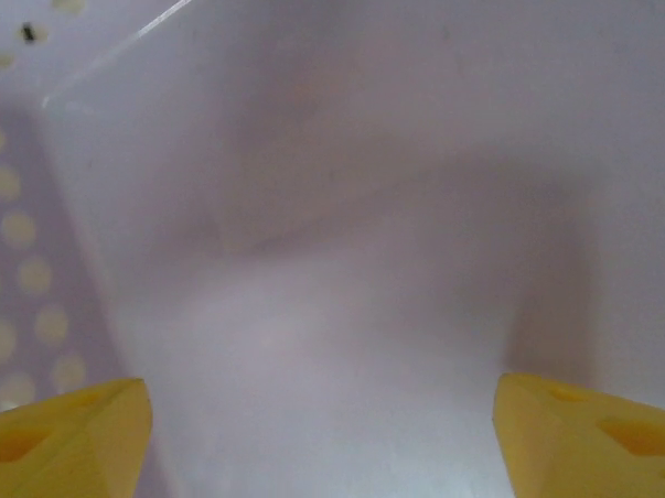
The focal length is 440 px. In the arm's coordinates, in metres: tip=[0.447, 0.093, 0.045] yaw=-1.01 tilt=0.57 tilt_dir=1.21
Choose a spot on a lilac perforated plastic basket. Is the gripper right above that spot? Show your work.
Lilac perforated plastic basket: at (81, 223)
Where the gripper would land: (355, 364)
Error right in the image ≈ -0.087 m
Error up in the image ≈ 0.040 m
Image right, in the arm's axes = (cos(yaw), sin(yaw)) = (cos(-1.01), sin(-1.01)) = (0.532, -0.847)
Image up, in the arm's axes = (-sin(yaw), cos(yaw)) = (0.847, 0.532)
Move = error right · image right + error up · image up = -0.087 · (0.532, -0.847) + 0.040 · (0.847, 0.532) = (-0.012, 0.095) m
New position = tip + move = (0.447, 0.093) + (-0.012, 0.095) = (0.435, 0.188) m
Distance to move = √((-0.012)² + 0.095²) = 0.096 m
Lined up (within 0.02 m)? 0.096 ≥ 0.02, so no
